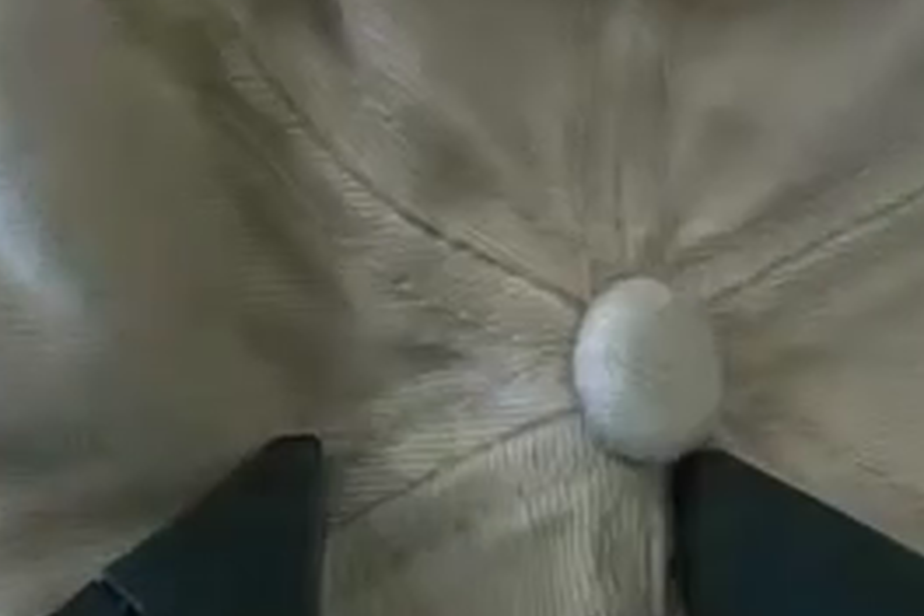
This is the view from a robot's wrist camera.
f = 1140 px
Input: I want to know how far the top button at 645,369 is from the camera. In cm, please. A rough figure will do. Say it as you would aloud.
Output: ten centimetres
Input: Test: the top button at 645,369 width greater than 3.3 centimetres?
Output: no
